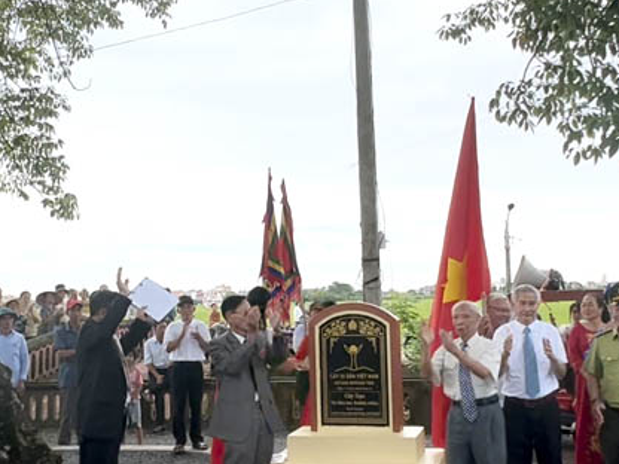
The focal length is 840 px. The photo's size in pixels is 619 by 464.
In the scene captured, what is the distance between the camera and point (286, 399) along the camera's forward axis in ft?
42.6

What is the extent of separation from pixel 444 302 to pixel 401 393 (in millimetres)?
1063

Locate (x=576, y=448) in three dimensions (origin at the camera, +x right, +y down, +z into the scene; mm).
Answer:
(2853, 2309, 9075)

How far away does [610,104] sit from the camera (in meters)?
6.56

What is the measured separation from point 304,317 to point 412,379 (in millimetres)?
1827

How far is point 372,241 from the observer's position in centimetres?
1186

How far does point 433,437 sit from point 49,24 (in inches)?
323

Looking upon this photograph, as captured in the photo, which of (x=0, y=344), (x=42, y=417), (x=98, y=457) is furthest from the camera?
(x=42, y=417)

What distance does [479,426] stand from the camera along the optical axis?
20.7 feet

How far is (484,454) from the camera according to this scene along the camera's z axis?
6258mm

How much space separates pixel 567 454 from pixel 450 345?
529 centimetres

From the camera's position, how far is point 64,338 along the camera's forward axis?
37.9 ft

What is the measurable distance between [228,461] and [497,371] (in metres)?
2.16

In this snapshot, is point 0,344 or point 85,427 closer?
point 85,427

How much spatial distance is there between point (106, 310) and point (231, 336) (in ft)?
3.30

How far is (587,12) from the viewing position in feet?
22.8

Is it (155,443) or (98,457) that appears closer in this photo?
(98,457)

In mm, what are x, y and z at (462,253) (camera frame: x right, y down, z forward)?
(1477, 206, 8142)

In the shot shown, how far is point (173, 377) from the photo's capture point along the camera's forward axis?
10.9 meters

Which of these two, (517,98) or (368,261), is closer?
(517,98)

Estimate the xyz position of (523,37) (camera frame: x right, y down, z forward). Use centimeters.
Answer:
(199, -181, 776)

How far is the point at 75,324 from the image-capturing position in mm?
11517

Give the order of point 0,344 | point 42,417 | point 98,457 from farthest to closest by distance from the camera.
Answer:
point 42,417
point 0,344
point 98,457
